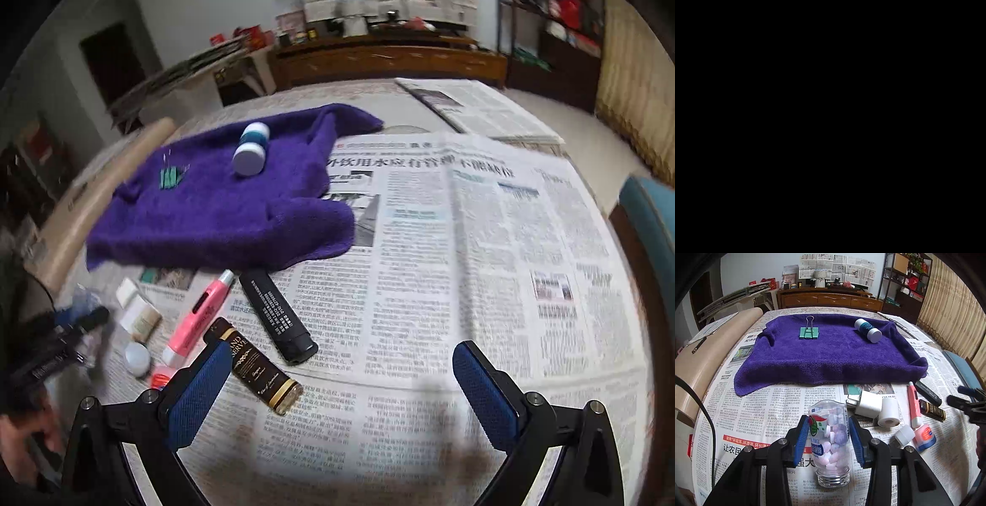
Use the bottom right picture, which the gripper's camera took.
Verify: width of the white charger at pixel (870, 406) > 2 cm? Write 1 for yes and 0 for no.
1
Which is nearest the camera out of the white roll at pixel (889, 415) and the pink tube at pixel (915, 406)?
the white roll
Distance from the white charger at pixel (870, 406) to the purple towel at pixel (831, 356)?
12.2 cm
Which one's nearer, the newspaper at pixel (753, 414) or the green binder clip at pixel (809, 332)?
the newspaper
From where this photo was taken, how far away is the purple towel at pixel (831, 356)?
21.5 cm
